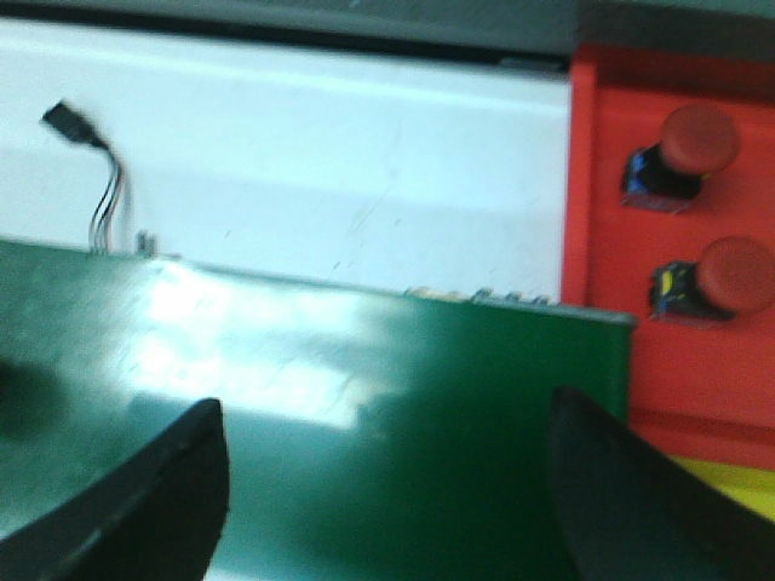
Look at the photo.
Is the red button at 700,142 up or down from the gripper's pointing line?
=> Up.
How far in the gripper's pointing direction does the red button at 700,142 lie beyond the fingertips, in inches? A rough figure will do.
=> 8 inches.
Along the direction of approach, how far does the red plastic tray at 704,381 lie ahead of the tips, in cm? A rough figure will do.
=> 21 centimetres.
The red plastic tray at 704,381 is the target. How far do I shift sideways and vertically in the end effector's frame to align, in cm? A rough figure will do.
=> 18 centimetres to the right / 11 centimetres down.
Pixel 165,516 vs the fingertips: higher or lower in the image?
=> Lower.
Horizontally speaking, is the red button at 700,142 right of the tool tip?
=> Yes.
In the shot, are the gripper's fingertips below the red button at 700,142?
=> Yes.
